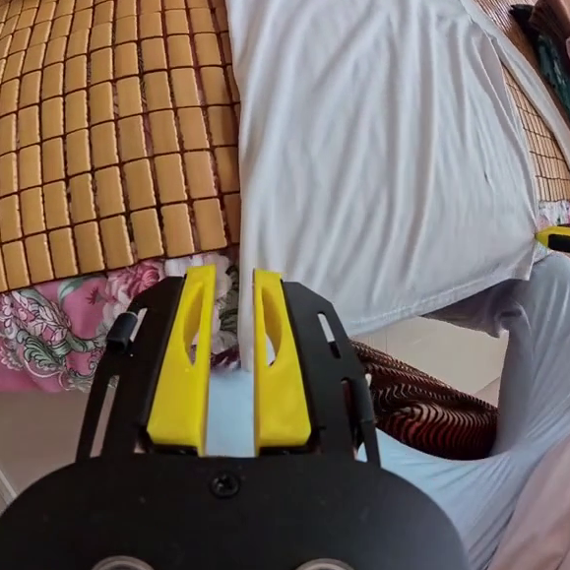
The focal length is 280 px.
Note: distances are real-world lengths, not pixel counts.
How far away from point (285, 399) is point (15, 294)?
0.759ft

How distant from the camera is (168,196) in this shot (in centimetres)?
18.1

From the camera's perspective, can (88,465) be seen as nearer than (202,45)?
Yes

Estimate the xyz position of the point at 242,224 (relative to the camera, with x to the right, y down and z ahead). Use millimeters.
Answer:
(-30, -43, 191)

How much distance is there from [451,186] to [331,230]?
153 mm

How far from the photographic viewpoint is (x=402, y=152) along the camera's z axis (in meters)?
0.228

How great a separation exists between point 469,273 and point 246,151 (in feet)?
0.877

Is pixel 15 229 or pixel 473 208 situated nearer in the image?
pixel 15 229

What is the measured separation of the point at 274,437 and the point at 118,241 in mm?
176

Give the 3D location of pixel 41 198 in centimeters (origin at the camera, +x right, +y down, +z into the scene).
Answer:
(-18.6, -6.6, 15.3)

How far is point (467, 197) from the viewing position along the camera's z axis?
0.851 ft

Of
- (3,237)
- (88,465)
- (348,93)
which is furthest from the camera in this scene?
(348,93)

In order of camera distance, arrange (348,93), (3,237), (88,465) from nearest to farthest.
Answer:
(88,465) → (3,237) → (348,93)

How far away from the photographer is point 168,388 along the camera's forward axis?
6.8cm

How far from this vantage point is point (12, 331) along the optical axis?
6.14 inches

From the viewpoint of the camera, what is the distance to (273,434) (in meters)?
0.064

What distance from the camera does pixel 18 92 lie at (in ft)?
0.419

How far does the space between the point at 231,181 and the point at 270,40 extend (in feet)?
0.447

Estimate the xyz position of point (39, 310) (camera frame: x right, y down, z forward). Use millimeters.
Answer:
(-193, 24, 164)

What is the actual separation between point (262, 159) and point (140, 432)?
0.613 ft

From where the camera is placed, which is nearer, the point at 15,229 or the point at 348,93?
the point at 15,229

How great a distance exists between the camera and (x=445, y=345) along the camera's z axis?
112.9cm

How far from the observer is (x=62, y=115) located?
5.82 inches
